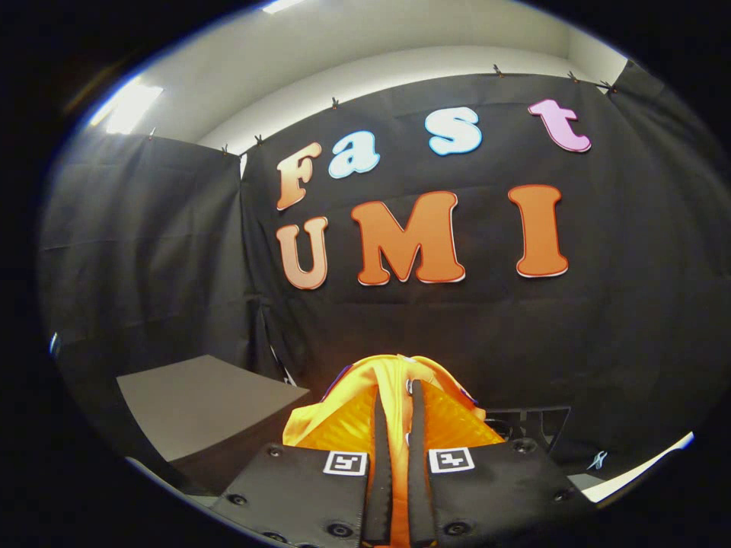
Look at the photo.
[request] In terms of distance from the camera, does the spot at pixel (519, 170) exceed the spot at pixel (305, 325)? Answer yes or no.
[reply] No.
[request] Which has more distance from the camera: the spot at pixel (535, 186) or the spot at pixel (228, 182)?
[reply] The spot at pixel (228, 182).
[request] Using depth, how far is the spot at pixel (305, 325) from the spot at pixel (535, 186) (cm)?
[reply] 108.4 cm.
